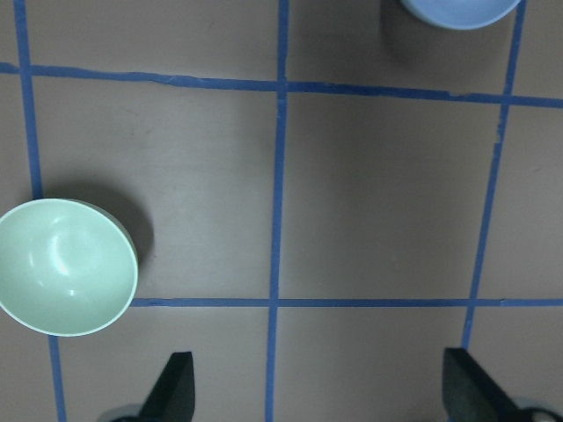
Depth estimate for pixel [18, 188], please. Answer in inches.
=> 16.0in.
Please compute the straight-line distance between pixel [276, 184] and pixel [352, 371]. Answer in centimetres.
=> 25.4cm.
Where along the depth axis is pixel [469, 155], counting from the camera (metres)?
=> 0.450m.
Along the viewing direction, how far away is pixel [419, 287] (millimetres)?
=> 485mm.
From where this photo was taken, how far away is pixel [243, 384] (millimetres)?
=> 491mm.
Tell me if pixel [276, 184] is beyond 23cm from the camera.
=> Yep.
